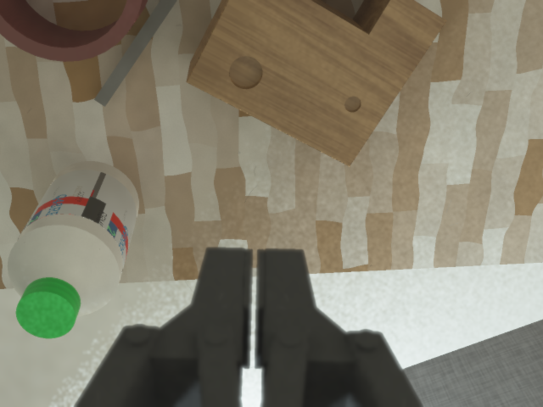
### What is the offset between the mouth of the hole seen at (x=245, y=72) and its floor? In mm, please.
5

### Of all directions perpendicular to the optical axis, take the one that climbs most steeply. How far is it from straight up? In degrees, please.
63

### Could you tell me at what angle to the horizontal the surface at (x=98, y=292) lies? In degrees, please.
55

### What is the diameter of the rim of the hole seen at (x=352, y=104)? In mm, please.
10

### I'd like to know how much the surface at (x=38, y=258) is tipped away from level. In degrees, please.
55

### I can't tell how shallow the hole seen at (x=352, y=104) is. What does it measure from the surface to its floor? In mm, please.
3

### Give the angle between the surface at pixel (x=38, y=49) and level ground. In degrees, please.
0

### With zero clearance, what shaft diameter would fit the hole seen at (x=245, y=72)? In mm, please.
19

